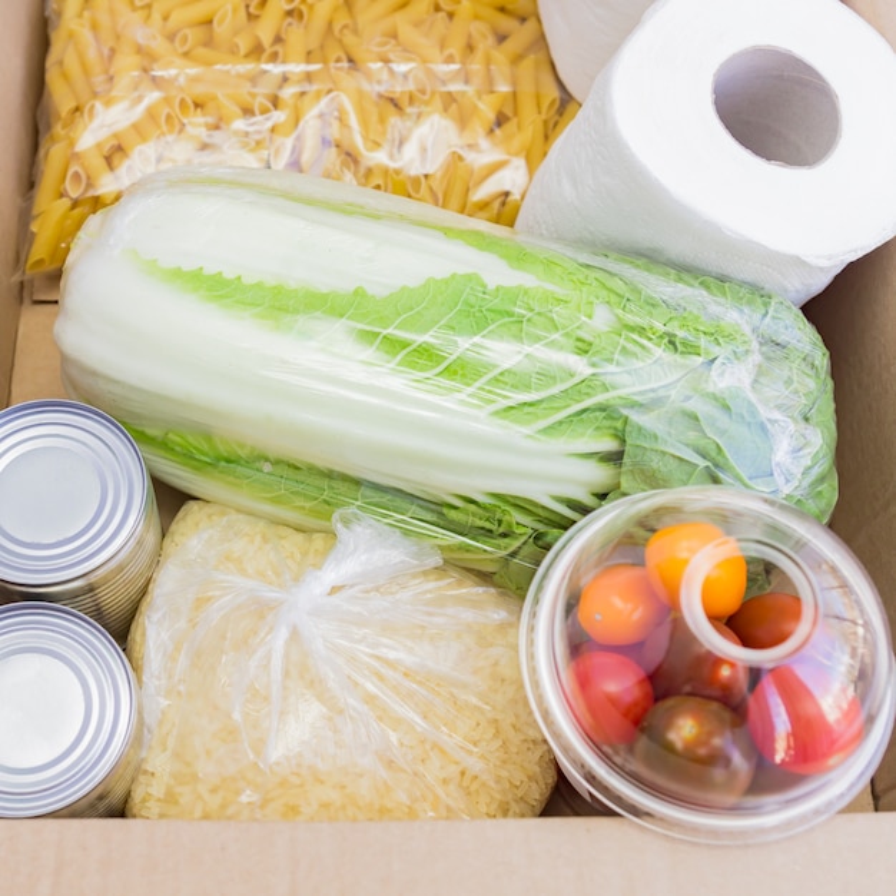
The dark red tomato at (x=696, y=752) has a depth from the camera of 47 centimeters.
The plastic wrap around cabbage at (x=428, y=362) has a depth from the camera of 53 centimeters.
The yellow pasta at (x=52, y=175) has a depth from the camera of 65 centimeters.
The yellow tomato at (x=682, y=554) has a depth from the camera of 49 centimeters.
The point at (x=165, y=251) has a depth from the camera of 55 centimeters.
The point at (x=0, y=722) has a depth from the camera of 49 centimeters.
